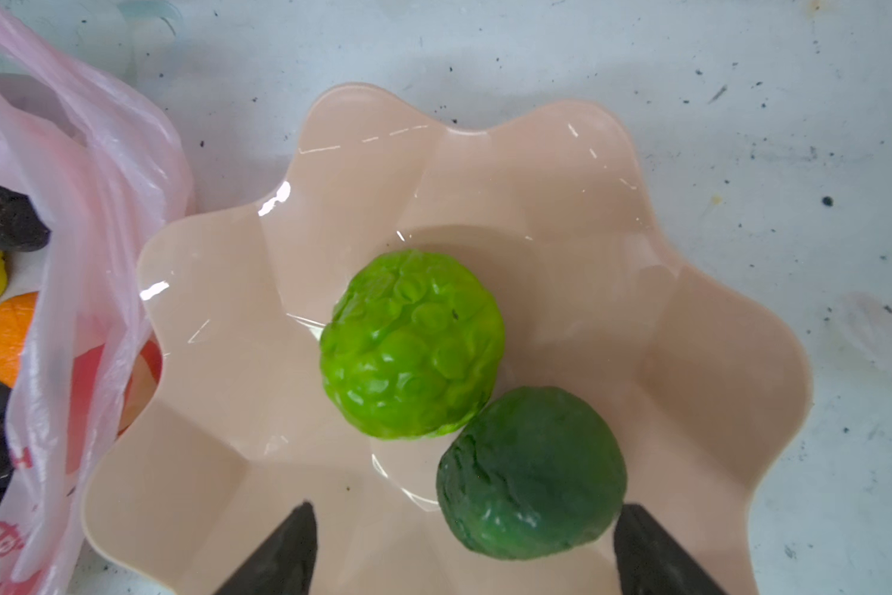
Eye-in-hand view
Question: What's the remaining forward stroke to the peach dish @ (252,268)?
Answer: approximately 10.8 cm

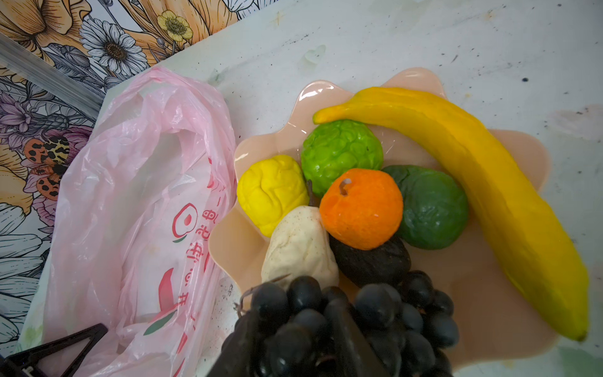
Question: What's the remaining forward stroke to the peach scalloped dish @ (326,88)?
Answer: approximately 17.6 cm

